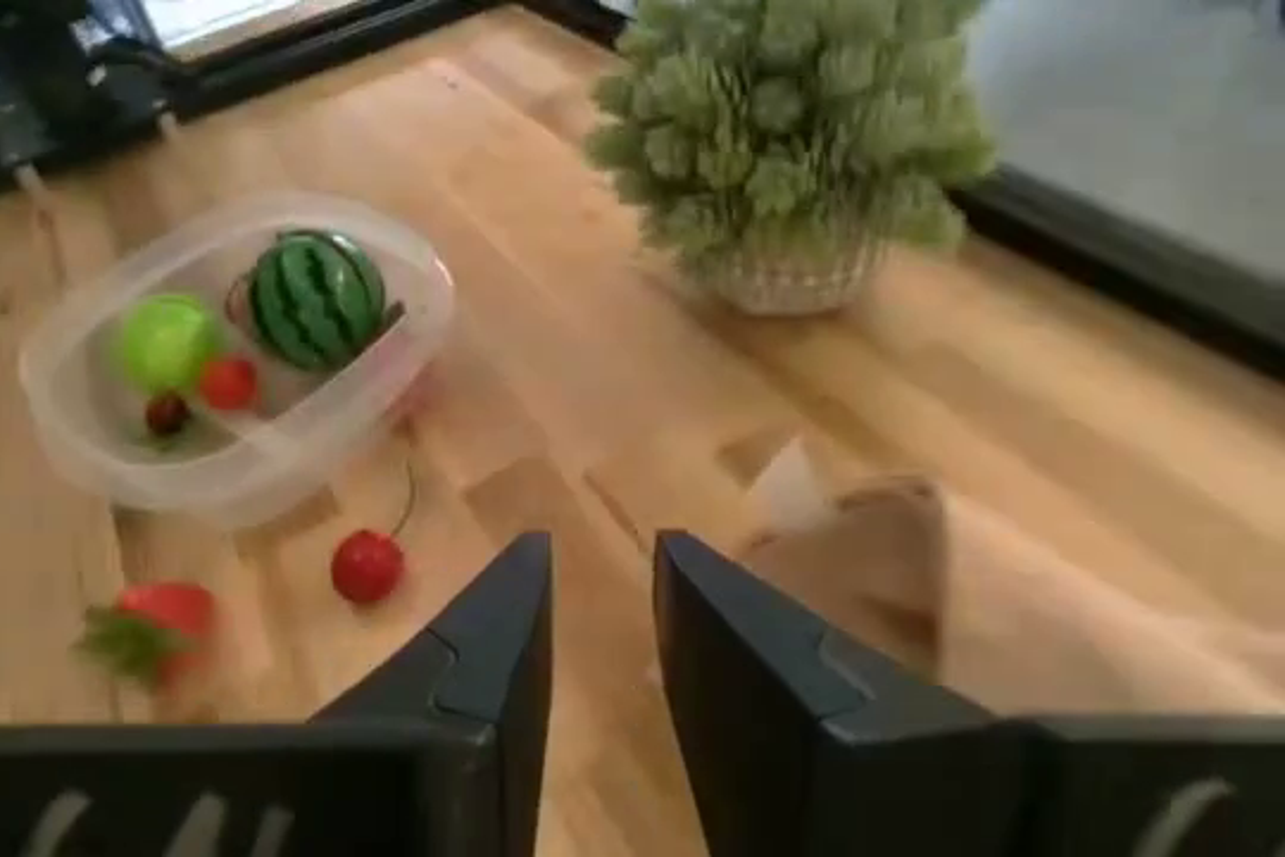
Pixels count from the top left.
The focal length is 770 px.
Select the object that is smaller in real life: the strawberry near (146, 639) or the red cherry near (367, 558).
The red cherry
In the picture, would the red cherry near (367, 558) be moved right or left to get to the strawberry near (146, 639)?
Left
